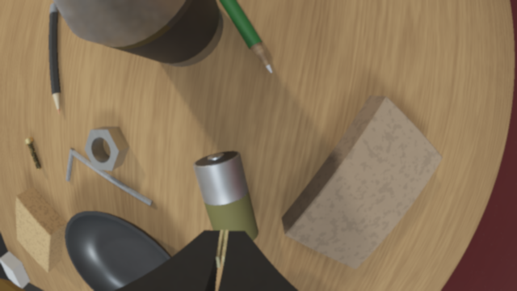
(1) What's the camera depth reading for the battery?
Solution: 10.9 cm.
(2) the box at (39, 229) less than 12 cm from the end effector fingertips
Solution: No.
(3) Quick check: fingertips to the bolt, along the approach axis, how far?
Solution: 4.4 cm.
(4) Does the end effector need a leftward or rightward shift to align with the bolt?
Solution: Left.
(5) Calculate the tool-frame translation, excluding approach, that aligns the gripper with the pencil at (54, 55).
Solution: Left 13.3 cm, up 10.1 cm.
